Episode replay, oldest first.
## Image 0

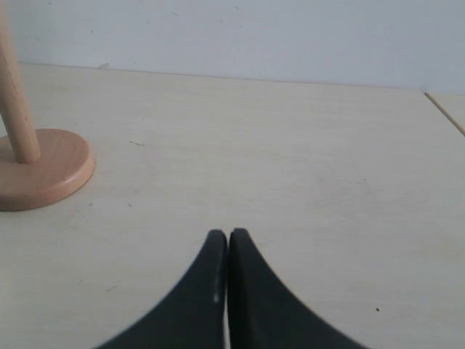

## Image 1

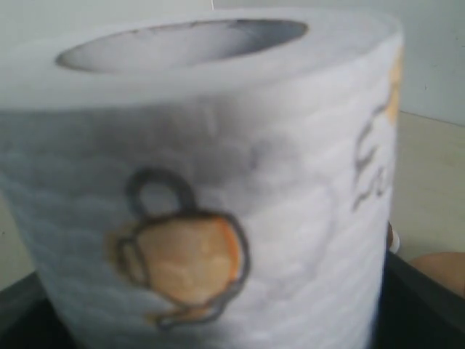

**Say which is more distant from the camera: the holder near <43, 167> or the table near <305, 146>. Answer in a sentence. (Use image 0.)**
Of the holder near <43, 167> and the table near <305, 146>, the one farther from the camera is the table.

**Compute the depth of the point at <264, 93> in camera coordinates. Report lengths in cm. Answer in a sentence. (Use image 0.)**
From the look of it, the point at <264, 93> is 62.9cm from the camera.

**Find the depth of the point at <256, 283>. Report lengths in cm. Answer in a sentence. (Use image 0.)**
Measured from the camera, the point at <256, 283> is 8.3cm away.

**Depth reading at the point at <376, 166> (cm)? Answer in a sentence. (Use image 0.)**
Relative to the camera, the point at <376, 166> sits at a depth of 46.3cm.

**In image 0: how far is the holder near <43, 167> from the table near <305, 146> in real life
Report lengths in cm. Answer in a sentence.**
The table near <305, 146> and the holder near <43, 167> sit about 32.3cm from each other.

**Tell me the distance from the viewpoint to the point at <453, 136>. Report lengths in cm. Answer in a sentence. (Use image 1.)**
The distance between the lens and the point at <453, 136> is 51.5cm.

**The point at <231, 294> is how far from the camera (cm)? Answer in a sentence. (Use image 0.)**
The z-distance from the camera to the point at <231, 294> is 9.9cm.

